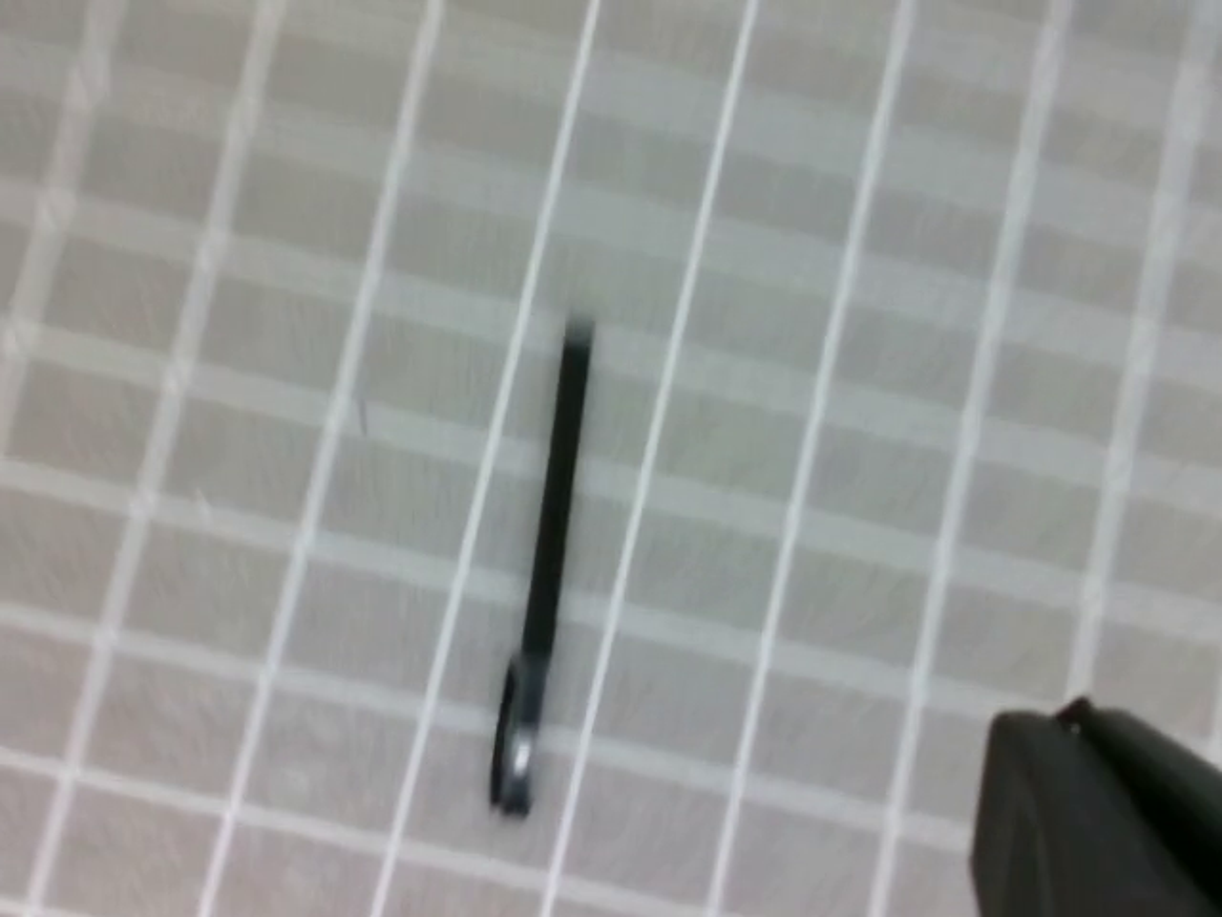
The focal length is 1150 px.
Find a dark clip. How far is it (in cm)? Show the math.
Pixel: (527, 667)
Opposite edges: (506, 812), (578, 321)
Apparent size = sqrt((578 - 506)^2 + (812 - 321)^2) = 496 px
Real size ≈ 14.8 cm
Depth = focal length * real size / apparent size = 1150 * 14.8 / 496 = 34.3 cm
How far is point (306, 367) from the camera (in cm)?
34.8
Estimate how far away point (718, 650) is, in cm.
34.8
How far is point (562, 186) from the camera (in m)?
0.356
